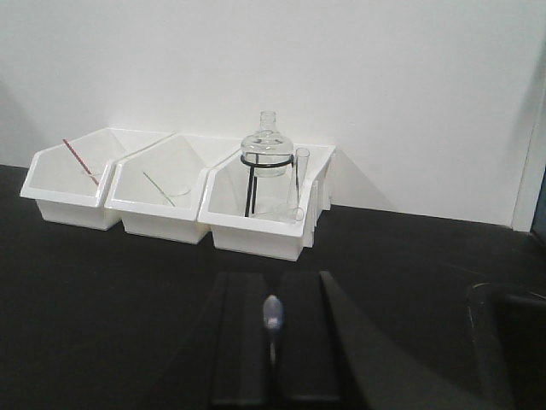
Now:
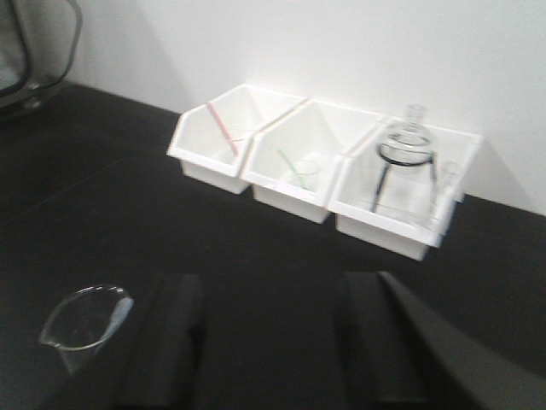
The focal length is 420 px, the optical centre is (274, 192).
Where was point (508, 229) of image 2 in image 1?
[372, 225]
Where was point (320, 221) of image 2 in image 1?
[197, 241]
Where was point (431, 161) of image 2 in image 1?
[291, 162]
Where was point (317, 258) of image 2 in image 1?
[193, 274]
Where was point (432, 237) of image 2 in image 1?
[300, 228]
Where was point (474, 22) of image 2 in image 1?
[310, 44]
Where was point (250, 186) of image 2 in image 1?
[120, 220]
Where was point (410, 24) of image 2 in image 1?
[258, 51]
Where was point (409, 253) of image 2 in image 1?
[286, 255]
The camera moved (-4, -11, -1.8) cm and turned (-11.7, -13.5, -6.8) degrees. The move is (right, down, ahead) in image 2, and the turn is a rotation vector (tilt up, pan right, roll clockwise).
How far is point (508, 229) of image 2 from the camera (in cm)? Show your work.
In image 1: (372, 225)
Lens distortion: small
With the camera's turn undone = (372, 225) rotated by (11.7, 13.5, 6.8) degrees = (485, 157)
Shift in y = 157 - 229 = -72 px
Pixels from centre = 157 - 192 = -35 px
Depth = (focal length * move down - pixels from centre * move ahead) / shift = (420 * (-11) - (-35) * (-1.8)) / (-72) = (-4620 - 63) / (-72) = -4683 / (-72) = 65.0 cm
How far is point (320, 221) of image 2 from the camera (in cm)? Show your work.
In image 1: (197, 241)
Lens distortion: small
With the camera's turn undone = (197, 241) rotated by (11.7, 13.5, 6.8) degrees = (297, 151)
Shift in y = 151 - 221 = -70 px
Pixels from centre = 151 - 192 = -41 px
Depth = (focal length * move down - pixels from centre * move ahead) / shift = (420 * (-11) - (-41) * (-1.8)) / (-70) = (-4620 - 73.8) / (-70) = -4693.8 / (-70) = 67.1 cm
